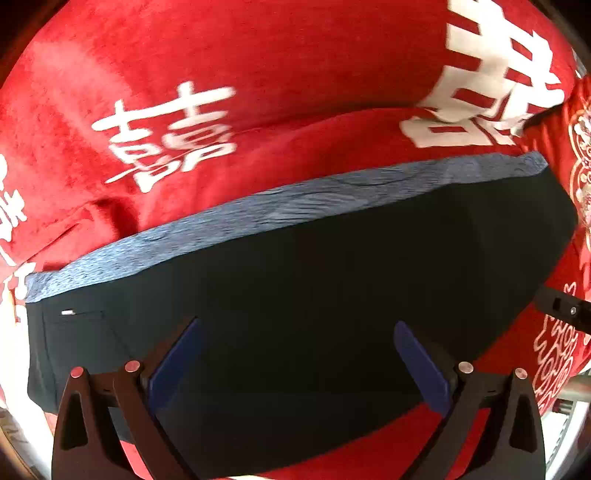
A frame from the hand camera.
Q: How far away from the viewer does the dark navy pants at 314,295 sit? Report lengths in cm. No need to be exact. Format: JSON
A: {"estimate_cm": 16}
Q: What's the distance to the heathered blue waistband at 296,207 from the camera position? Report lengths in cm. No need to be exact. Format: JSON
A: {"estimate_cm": 17}
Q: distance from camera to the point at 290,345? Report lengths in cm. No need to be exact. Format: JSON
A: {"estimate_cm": 15}
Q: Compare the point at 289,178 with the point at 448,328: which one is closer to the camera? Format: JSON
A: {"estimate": "point at 448,328"}
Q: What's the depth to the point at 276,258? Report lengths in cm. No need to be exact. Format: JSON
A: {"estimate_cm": 17}
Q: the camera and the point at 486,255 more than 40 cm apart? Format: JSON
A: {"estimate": false}
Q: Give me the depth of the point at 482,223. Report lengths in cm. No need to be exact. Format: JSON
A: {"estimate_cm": 17}
